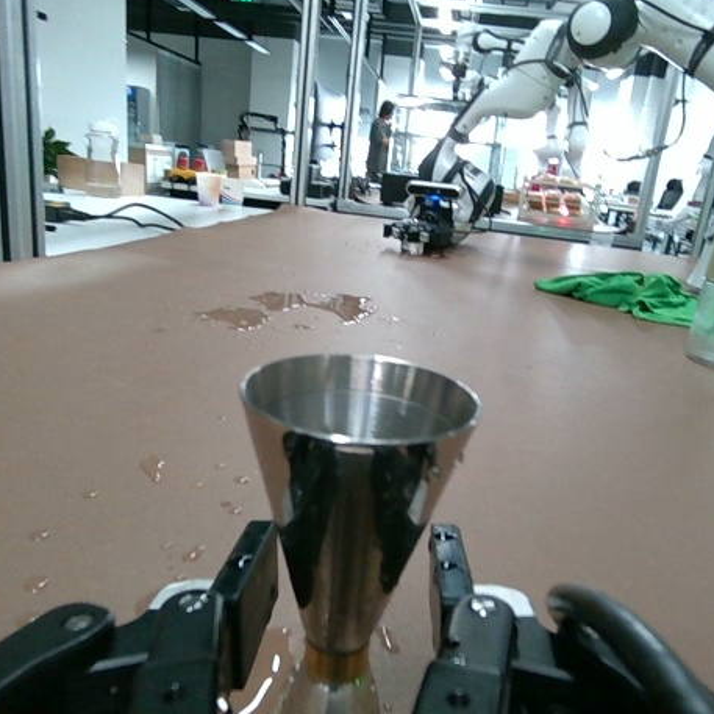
Work out whether, in its camera frame, the gripper shifts up or down to point straight at the jigger at (346, 452).
Up.

